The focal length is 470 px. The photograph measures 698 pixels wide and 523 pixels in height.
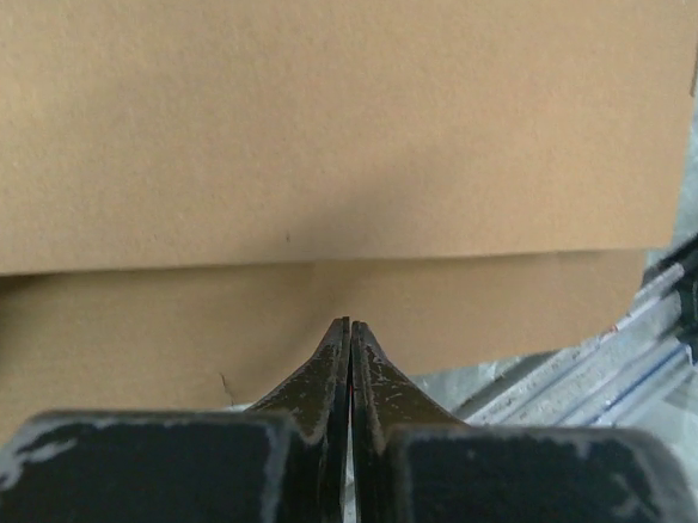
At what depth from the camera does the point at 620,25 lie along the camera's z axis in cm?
16.2

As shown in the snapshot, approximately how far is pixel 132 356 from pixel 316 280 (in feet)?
0.225

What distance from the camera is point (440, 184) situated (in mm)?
147

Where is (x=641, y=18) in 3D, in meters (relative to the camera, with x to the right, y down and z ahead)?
(0.104, -0.086, 0.165)

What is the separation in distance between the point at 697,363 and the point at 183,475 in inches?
15.61

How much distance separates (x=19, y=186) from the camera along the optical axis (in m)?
0.104

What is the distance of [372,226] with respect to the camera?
0.140 m

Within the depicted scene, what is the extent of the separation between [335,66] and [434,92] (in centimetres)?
3.2

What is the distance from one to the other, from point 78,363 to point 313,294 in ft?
0.269

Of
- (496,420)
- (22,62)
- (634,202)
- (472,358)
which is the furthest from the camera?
(496,420)

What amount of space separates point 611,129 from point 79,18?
6.70 inches

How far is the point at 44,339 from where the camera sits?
5.86 inches

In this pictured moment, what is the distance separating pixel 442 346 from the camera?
204 mm

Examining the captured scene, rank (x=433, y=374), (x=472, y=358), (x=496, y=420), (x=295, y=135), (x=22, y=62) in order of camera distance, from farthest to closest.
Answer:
(x=496, y=420), (x=433, y=374), (x=472, y=358), (x=295, y=135), (x=22, y=62)

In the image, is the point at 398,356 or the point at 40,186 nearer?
the point at 40,186

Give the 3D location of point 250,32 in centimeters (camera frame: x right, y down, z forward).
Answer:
(-2.5, -5.7, 11.8)

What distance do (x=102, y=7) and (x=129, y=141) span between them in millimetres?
29

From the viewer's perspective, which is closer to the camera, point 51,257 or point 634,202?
point 51,257

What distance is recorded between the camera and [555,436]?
0.110 feet

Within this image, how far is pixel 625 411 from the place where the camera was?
0.302m

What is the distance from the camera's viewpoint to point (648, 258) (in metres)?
0.290

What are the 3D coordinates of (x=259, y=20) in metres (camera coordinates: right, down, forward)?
(-0.022, -0.060, 0.118)

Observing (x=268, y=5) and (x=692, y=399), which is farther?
(x=692, y=399)
